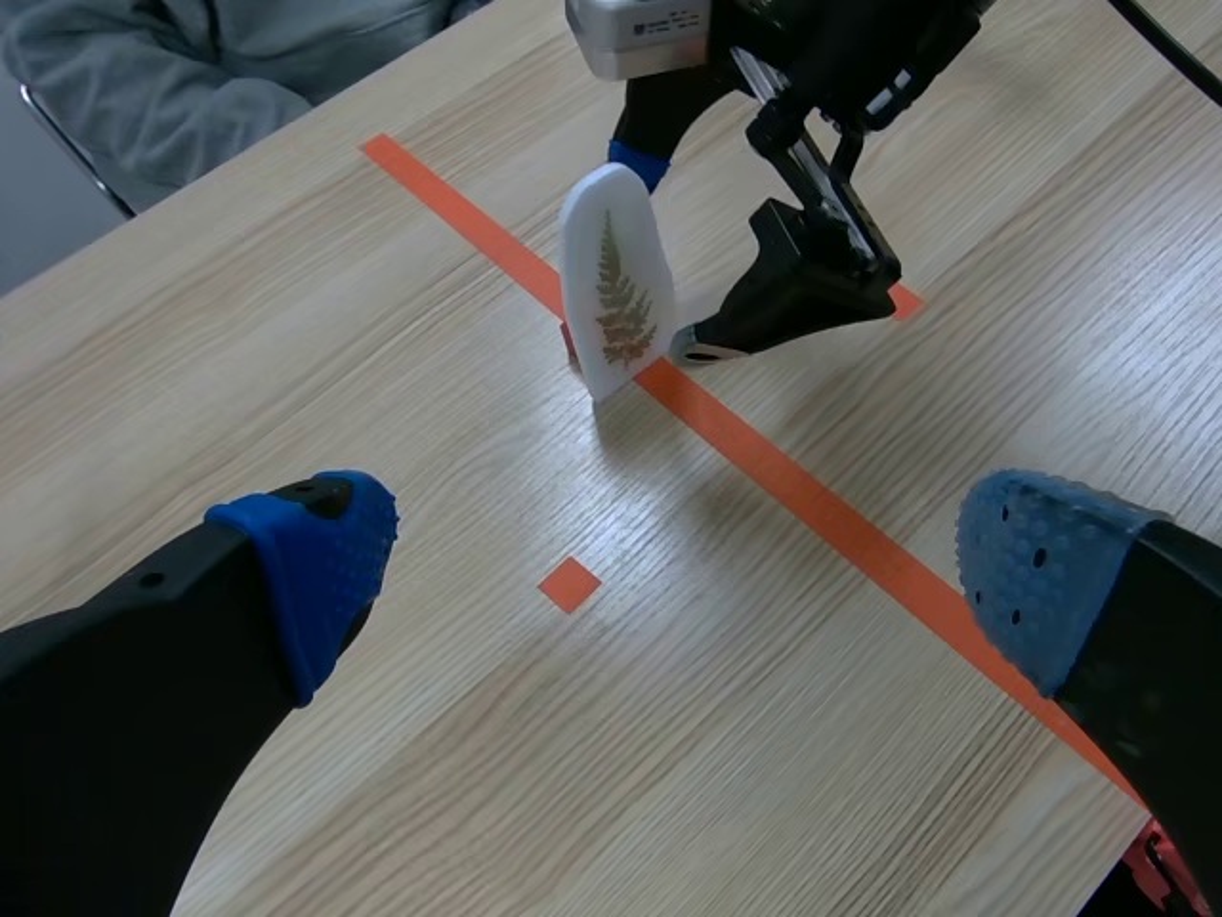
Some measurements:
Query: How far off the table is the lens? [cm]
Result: Roughly 30.0 centimetres.
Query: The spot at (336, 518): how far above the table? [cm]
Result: Roughly 21.8 centimetres.
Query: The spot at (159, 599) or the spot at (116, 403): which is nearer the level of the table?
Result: The spot at (116, 403).
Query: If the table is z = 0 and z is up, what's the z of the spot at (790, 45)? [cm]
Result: Roughly 13.8 centimetres.
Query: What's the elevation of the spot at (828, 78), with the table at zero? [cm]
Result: Roughly 13.6 centimetres.
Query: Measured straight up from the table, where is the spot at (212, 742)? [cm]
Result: Roughly 22.4 centimetres.
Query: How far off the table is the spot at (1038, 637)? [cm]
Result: Roughly 19.9 centimetres.
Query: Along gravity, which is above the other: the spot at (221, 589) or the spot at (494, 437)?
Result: The spot at (221, 589).
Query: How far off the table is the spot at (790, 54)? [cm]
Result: Roughly 13.5 centimetres.
